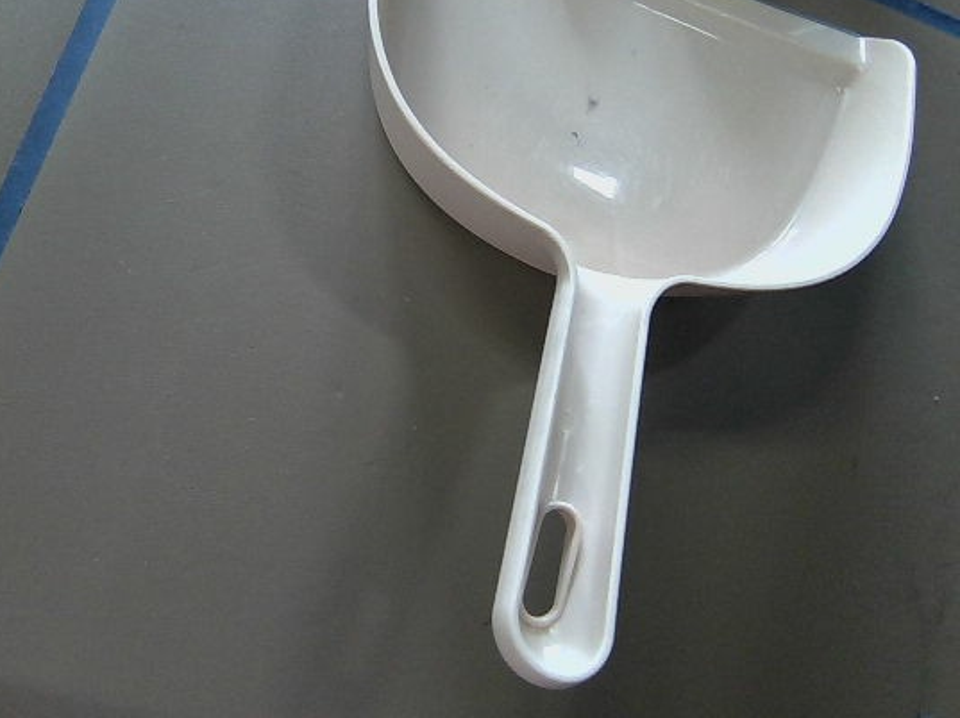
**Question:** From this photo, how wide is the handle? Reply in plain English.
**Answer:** The width of the handle is 0.031 meters.

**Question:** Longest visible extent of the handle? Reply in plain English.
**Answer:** The estimate for the length of the handle is 0.125 meters.

